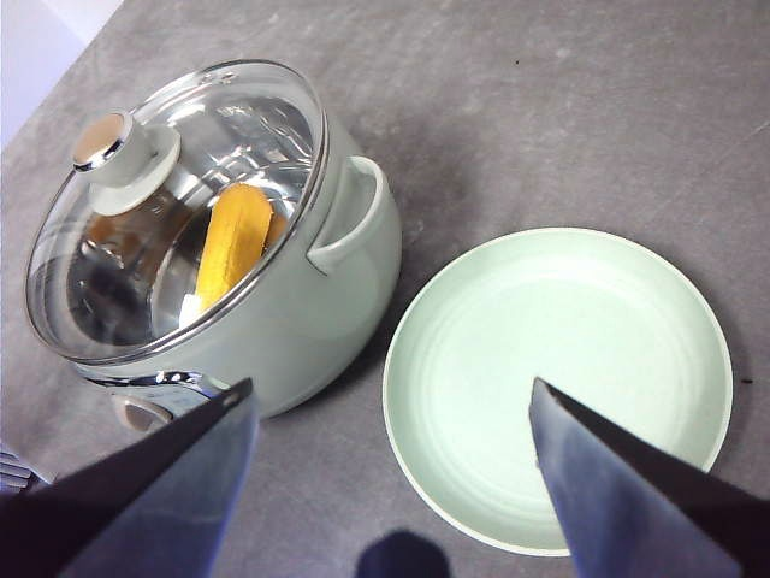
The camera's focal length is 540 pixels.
Prompt: The plate @ (575, 307) and the lid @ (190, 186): which one is farther from the gripper's fingertips?
Response: lid

Prompt: To be placed on the corn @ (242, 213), does the plate @ (575, 307) have to go down or up in the frame?
Response: up

Prompt: Determine whether the corn lies to the left or right of the gripper fingers in image coordinates.
Response: left

